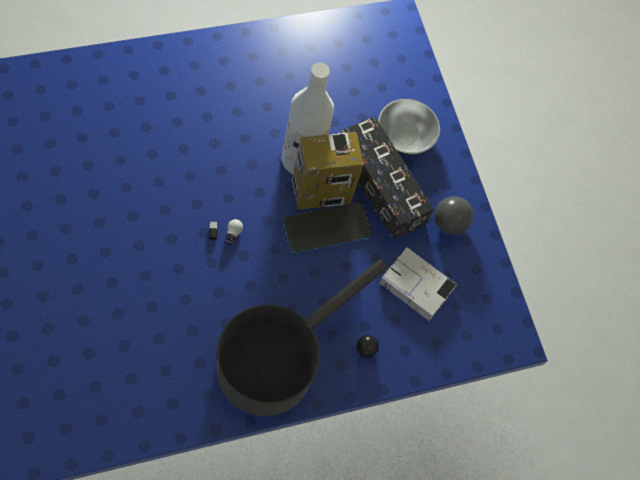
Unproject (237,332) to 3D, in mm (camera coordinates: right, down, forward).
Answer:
(-144, 161, 1667)

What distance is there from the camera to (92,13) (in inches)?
116.02

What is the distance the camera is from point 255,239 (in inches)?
68.99

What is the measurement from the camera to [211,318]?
1.681 metres

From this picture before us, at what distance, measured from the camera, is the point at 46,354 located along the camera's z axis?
1619 millimetres

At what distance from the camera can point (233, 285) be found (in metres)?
1.711

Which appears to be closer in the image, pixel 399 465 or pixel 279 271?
pixel 279 271

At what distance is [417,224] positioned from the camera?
5.829ft

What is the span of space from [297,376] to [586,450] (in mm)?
1238

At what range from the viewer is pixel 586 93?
3053 millimetres

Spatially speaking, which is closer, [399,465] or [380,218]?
[380,218]

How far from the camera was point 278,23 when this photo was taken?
1953 millimetres

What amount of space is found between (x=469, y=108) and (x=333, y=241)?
4.450 ft

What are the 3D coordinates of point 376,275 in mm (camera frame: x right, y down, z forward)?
(96, 60, 1625)

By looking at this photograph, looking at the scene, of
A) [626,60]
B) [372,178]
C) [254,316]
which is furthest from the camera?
[626,60]

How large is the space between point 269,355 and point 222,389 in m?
0.103

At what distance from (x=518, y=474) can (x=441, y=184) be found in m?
1.036

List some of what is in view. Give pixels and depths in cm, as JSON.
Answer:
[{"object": "bottle", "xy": [308, 114], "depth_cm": 163.3}, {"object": "box", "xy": [389, 181], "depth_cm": 175.7}]
